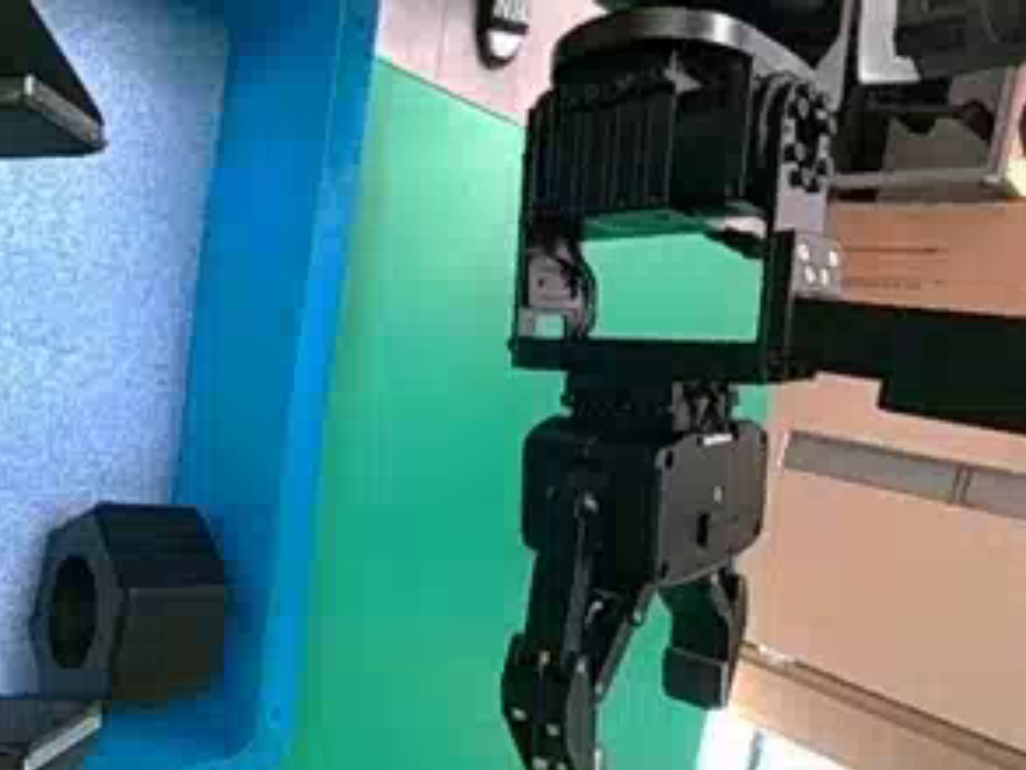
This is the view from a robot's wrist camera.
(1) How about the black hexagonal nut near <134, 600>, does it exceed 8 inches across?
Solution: no
